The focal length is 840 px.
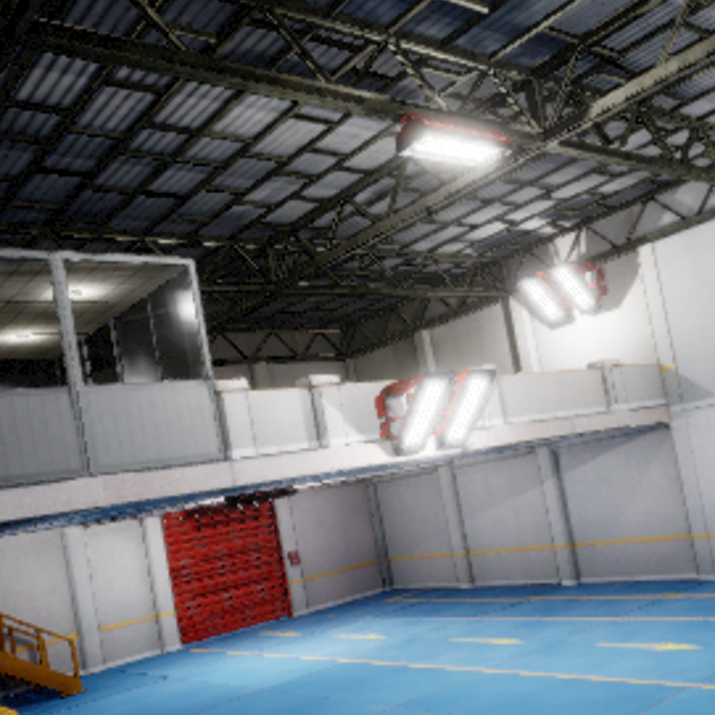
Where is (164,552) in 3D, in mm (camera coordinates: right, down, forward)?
(-5358, 5592, 23524)

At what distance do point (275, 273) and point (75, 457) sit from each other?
8566 millimetres

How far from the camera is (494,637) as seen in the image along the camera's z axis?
1671 centimetres

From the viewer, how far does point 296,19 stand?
34.5 ft

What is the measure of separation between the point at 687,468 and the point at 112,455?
1355 cm

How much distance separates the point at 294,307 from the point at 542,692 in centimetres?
1568

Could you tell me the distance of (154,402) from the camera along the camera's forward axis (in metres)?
11.8

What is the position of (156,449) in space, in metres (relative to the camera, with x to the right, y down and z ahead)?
(-2.73, 1.33, 11.69)

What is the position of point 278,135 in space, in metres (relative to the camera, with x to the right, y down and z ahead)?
(-1.21, -3.41, 13.93)

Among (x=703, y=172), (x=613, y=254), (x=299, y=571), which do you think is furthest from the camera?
(x=299, y=571)

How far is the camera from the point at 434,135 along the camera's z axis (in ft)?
36.0

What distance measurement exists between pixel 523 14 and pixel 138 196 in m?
7.35

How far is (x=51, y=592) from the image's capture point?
21.6 meters

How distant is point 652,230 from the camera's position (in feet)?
65.5

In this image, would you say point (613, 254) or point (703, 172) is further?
point (613, 254)

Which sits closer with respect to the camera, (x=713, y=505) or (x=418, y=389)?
(x=418, y=389)

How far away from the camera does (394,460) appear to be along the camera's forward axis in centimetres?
1414

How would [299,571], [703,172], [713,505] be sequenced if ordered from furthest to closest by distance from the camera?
[299,571] → [713,505] → [703,172]

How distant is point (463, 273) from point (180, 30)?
49.8 feet

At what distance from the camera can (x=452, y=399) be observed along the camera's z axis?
604 inches

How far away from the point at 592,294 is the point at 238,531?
40.9 feet

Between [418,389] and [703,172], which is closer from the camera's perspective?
[418,389]

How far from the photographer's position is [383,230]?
1574cm
